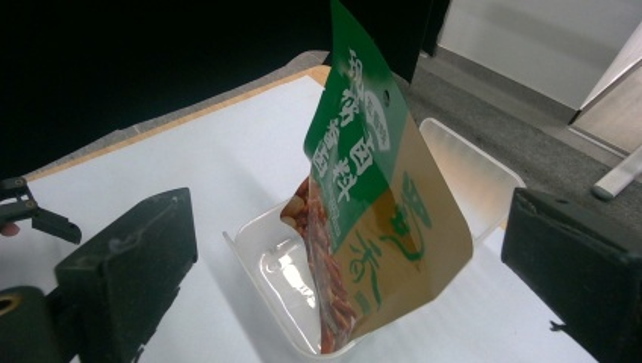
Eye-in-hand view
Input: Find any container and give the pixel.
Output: x=265, y=282
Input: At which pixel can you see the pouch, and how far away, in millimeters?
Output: x=371, y=198, 180 millimeters
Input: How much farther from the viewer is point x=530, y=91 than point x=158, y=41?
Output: Around 378 millimeters.
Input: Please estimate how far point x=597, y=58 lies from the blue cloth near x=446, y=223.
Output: I can't find the blue cloth in this picture.
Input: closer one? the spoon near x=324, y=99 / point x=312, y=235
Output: This image doesn't seem to have a spoon in it.
